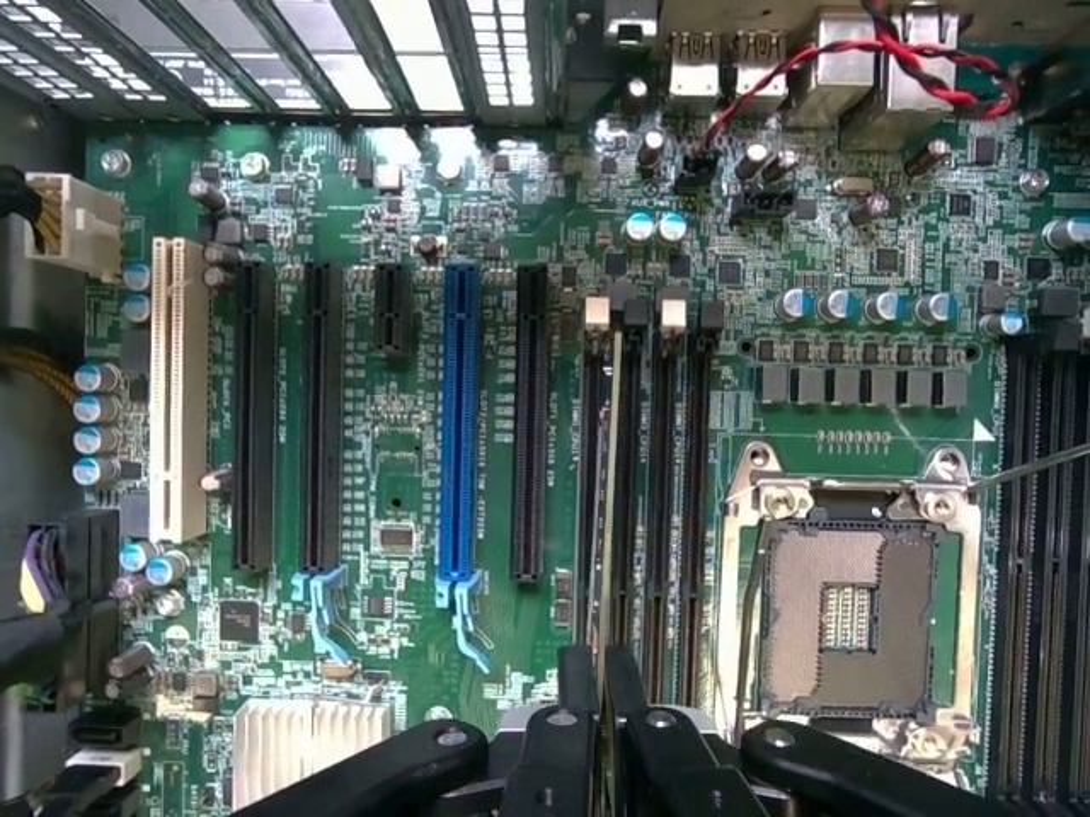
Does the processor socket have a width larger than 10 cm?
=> No.
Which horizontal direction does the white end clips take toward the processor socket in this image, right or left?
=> Right.
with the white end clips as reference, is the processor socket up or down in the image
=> Down.
